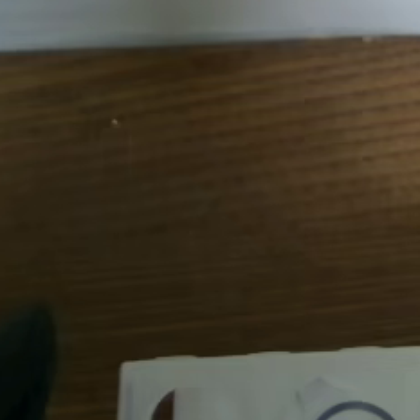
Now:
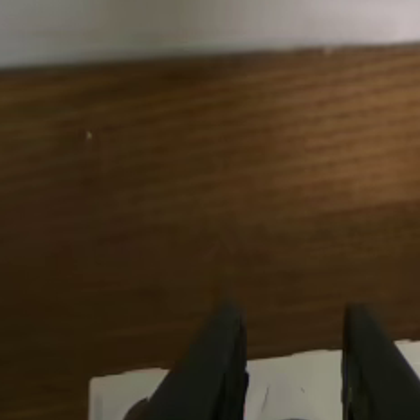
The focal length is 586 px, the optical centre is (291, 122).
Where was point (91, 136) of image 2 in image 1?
[116, 122]
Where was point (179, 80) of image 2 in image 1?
[209, 66]
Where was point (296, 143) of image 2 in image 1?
[332, 136]
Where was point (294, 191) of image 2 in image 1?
[330, 187]
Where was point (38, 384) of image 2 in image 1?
[57, 384]
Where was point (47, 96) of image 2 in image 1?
[72, 80]
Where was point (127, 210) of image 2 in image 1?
[153, 201]
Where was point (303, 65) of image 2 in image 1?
[340, 55]
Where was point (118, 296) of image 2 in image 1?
[142, 292]
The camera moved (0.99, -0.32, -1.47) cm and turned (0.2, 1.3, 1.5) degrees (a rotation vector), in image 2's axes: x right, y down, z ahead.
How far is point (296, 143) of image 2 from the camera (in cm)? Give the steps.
Same point in image 1: (332, 136)
Lens distortion: small
Corrected for the turn = (332, 136) rotated by (-0.2, -1.3, -1.5) degrees = (319, 137)
Shift in x = 319 - 296 = 23 px
Pixels from centre = 319 - 291 = 28 px
Depth = (focal length * move right - pixels from centre * move ahead) / shift = (586 * 0.99 - 28 * (-1.47)) / 23 = (580.14 - (-41.16)) / 23 = 621.3 / 23 = 27.0 cm
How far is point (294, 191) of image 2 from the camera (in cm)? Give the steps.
Same point in image 1: (330, 187)
Lens distortion: small
Corrected for the turn = (330, 187) rotated by (-0.2, -1.3, -1.5) degrees = (318, 188)
Shift in x = 318 - 294 = 24 px
Pixels from centre = 318 - 291 = 27 px
Depth = (focal length * move right - pixels from centre * move ahead) / shift = (586 * 0.99 - 27 * (-1.47)) / 24 = (580.14 - (-39.69)) / 24 = 619.83 / 24 = 25.8 cm
